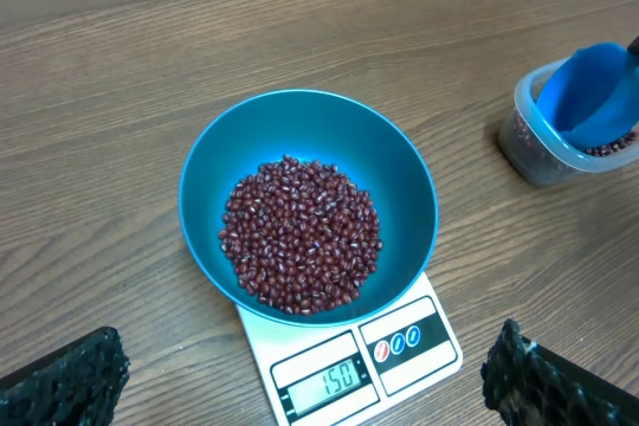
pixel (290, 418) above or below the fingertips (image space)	below
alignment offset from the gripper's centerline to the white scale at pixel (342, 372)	right by 22 mm, down by 157 mm
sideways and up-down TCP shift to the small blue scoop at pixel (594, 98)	right by 252 mm, up by 14 mm
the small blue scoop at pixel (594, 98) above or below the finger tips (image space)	above
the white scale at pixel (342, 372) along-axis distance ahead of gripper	132 mm
